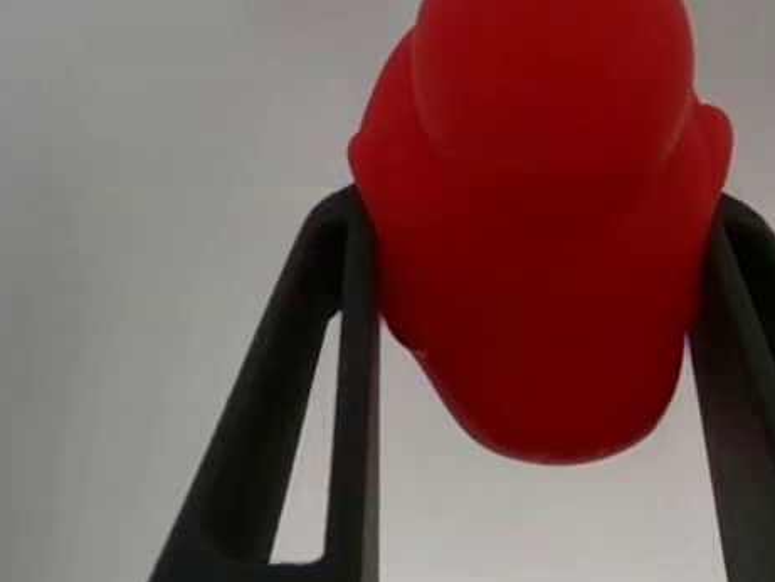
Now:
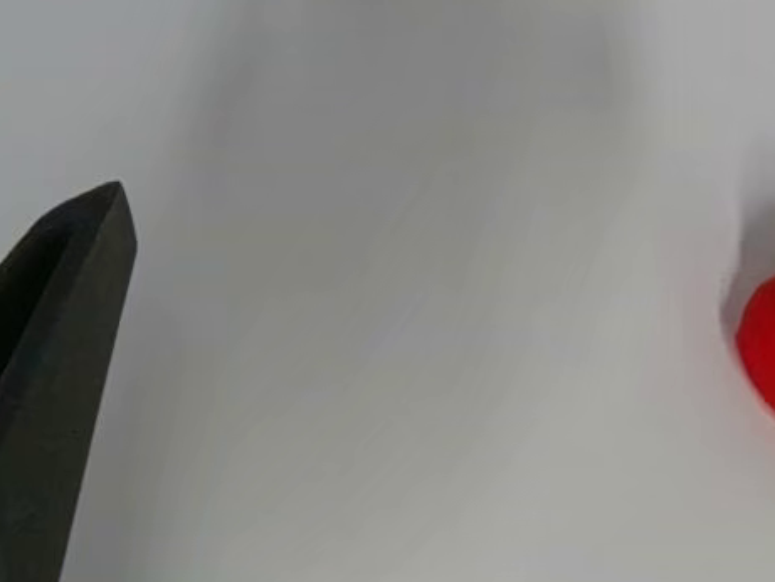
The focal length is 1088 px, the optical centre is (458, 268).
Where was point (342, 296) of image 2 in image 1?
[31, 285]
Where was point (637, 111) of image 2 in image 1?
out of view
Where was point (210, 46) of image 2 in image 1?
out of view
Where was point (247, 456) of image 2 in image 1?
out of view
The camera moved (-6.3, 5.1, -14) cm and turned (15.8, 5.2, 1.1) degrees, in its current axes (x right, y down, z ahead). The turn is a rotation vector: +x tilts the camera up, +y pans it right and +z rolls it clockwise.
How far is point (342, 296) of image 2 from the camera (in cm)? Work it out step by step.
Same point in image 1: (31, 285)
Lens distortion: small
Without the rotation = (31, 285) rotated by (-15.8, -5.2, -1.1) degrees = (-108, 612)
Disparity in x = -108 - 342 = -450 px
Pixels from centre = -108 - 458 = -566 px
Depth = (focal length · move right - pixels from centre · move ahead) / disparity = (1088 · (-6.3) - (-566) · (-14)) / (-450) = (-6854.4 - 7924) / (-450) = -14778.4 / (-450) = 32.8 cm
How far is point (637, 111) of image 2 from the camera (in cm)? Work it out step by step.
Same point in image 1: out of view, so can't triangulate
Depth by eye ≈ 34.0 cm
